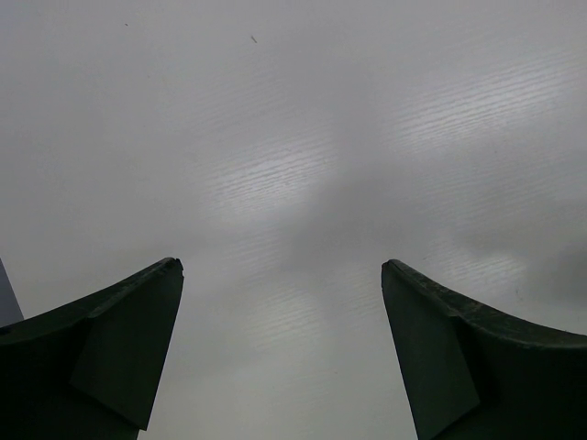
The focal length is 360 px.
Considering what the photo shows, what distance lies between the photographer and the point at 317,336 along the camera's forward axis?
12.24 inches

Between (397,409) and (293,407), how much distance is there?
9.1 centimetres

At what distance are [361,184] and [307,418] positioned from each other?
8.34 inches

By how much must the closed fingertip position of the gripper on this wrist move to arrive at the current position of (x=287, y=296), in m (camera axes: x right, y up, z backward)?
(-0.002, -0.045, -0.160)

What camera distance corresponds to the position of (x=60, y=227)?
12.44 inches

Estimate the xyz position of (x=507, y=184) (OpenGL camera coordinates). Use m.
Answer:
(0.172, 0.033, -0.289)

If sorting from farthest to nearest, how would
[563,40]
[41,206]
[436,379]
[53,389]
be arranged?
[41,206] → [563,40] → [436,379] → [53,389]

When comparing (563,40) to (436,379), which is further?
(563,40)

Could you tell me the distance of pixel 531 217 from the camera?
0.290 m

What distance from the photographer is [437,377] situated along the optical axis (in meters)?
0.095

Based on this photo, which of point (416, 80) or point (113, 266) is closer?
point (416, 80)

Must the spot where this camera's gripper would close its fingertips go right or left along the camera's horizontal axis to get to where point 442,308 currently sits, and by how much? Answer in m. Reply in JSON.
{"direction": "right", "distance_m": 0.043}

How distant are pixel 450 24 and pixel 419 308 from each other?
266mm

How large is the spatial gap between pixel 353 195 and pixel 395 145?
0.174 ft

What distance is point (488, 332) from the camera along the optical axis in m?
0.073

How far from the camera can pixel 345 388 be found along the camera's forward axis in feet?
1.029

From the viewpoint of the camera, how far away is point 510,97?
0.927 ft

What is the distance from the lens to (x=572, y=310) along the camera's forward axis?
295 mm

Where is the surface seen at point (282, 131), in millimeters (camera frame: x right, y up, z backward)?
(-11, 77, -296)

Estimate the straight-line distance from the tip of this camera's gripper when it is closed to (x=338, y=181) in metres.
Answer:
0.162

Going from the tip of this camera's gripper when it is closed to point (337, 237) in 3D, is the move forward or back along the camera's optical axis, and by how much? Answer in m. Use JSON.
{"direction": "forward", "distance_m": 0.152}

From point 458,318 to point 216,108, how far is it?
0.870 feet

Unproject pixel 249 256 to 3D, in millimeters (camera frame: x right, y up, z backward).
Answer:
(-40, -27, -308)

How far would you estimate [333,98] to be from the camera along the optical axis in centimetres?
29.1

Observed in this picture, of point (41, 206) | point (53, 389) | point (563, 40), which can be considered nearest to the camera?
point (53, 389)

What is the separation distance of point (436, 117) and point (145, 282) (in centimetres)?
25.9
